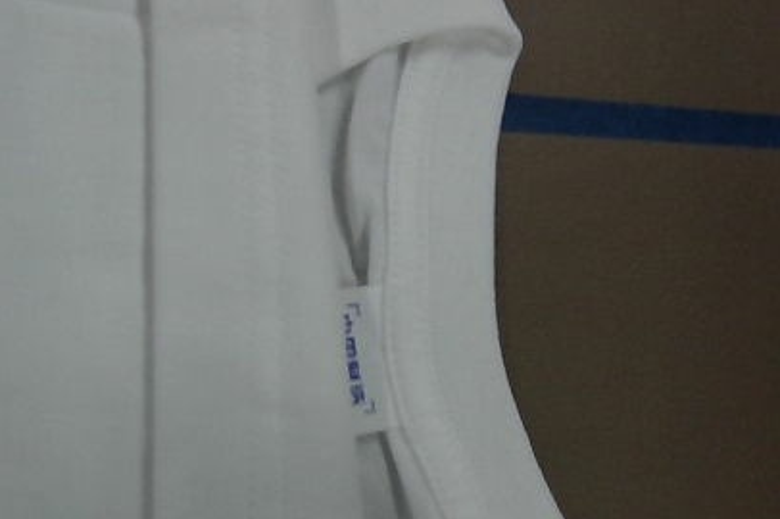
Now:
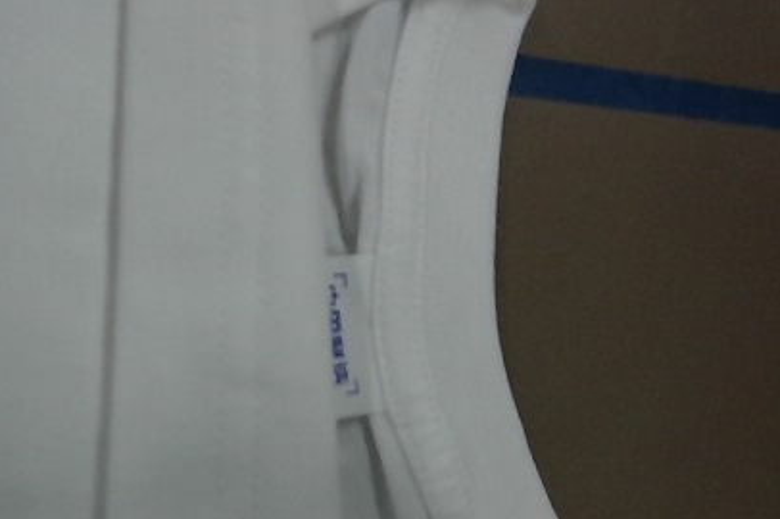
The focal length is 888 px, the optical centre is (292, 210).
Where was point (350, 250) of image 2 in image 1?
[361, 283]
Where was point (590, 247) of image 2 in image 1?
[585, 267]
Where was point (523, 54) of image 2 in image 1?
[514, 93]
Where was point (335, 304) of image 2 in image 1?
[350, 332]
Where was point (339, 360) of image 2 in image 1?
[355, 382]
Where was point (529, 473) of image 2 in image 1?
[536, 479]
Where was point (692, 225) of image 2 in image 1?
[681, 242]
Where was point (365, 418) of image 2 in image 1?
[383, 434]
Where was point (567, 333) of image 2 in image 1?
[567, 348]
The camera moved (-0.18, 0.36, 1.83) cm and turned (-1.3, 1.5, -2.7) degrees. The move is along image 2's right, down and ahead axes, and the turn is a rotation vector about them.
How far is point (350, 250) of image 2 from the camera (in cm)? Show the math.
Match in image 1: (361, 283)
Lens distortion: small
Without the rotation = (361, 283) rotated by (1.3, -1.5, 2.7) degrees = (335, 265)
Parallax in x = 335 − 350 = -15 px
Pixels from centre = 335 − 292 = 43 px
Depth = (focal length × move right − pixels from centre × move ahead) ÷ parallax = (888 × (-0.18) − 43 × 1.83) ÷ (-15) = (-159.84 − 78.69) ÷ (-15) = -238.53 ÷ (-15) = 15.9 cm
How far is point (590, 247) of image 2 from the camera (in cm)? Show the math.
Match in image 1: (585, 267)
Lens distortion: small
Without the rotation = (585, 267) rotated by (1.3, -1.5, 2.7) degrees = (557, 259)
Parallax in x = 557 − 590 = -33 px
Pixels from centre = 557 − 292 = 265 px
Depth = (focal length × move right − pixels from centre × move ahead) ÷ parallax = (888 × (-0.18) − 265 × 1.83) ÷ (-33) = (-159.84 − 484.95) ÷ (-33) = -644.79 ÷ (-33) = 19.5 cm
